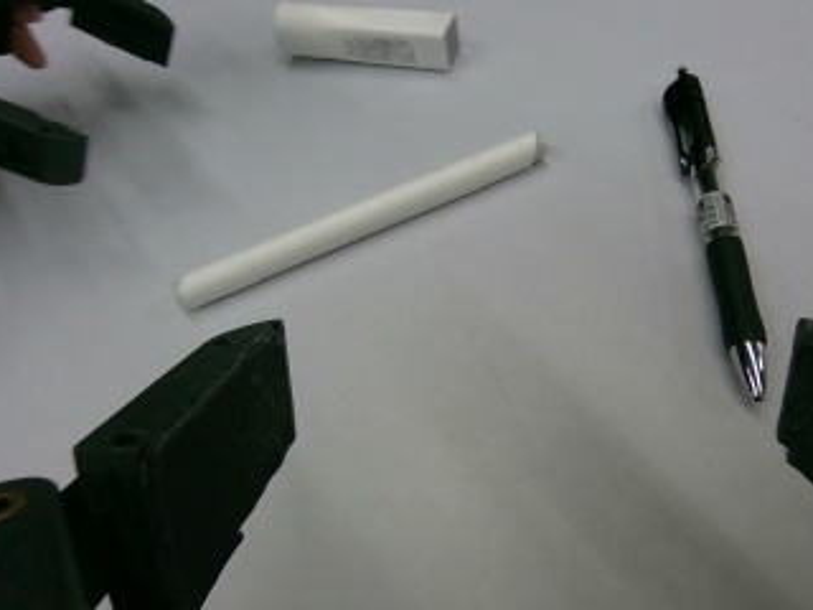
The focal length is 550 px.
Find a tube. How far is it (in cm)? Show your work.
Location: (367, 34)
Edges: (276, 31), (459, 42)
Apparent size = √((459 − 276)² + (42 − 31)²) = 183 px
Actual size ≈ 9.0 cm
Distance = focal length × actual size / apparent size = 550 × 9.0 / 183 = 27.0 cm
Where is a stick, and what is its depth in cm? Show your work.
Location: (359, 214)
Edges: (177, 297), (545, 143)
Apparent size = √((545 − 177)² + (297 − 143)²) = 399 px
Actual size ≈ 14.5 cm
Distance = focal length × actual size / apparent size = 550 × 14.5 / 399 = 20.0 cm
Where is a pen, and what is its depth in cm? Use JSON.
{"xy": [715, 242], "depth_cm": 17.9}
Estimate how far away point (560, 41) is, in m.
0.265
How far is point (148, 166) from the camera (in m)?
0.248
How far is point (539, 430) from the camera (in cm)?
16.0
